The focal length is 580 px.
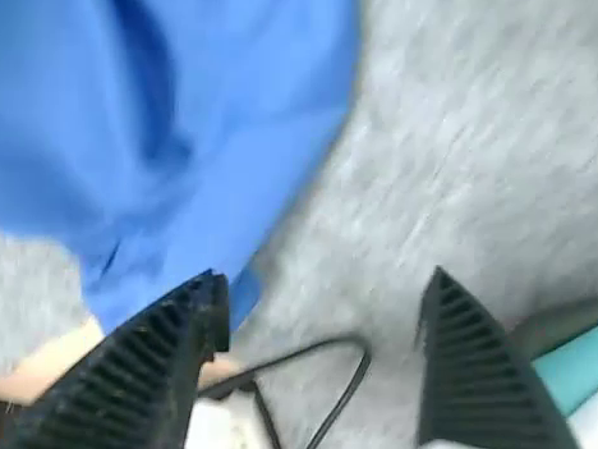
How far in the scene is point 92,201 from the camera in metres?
0.219

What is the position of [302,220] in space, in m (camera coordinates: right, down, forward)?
(0.001, -0.001, 0.223)

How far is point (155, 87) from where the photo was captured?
0.641 ft

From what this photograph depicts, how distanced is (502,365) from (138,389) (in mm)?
61

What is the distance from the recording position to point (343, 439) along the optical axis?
0.287m

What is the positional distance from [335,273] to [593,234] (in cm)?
9.6

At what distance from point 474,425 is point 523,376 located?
0.051ft

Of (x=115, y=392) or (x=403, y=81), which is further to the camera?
(x=403, y=81)

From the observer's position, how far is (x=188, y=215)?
0.711ft

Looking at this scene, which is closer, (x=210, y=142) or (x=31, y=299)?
(x=210, y=142)

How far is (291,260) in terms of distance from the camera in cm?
23.3

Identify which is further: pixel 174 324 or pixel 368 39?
pixel 368 39

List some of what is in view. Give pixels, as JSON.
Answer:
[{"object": "black cable", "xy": [341, 404]}]

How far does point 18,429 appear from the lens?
0.083 m

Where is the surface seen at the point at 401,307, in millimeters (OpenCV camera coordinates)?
(42, 34, 243)

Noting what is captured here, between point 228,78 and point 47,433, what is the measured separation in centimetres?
13.7

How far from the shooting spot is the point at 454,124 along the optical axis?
202mm

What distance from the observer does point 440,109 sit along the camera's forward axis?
0.199m
